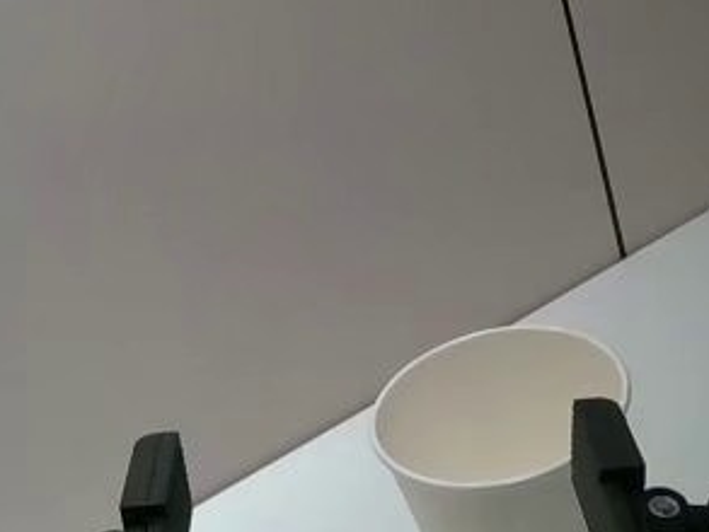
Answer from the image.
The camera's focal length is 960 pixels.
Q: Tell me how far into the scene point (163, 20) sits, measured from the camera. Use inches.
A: approx. 17.5 in
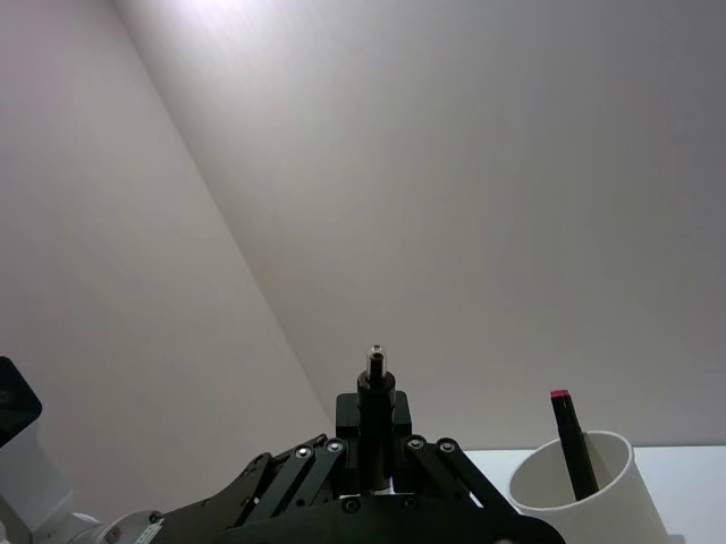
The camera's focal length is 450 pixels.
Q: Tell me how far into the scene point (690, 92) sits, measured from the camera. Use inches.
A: approx. 13.6 in
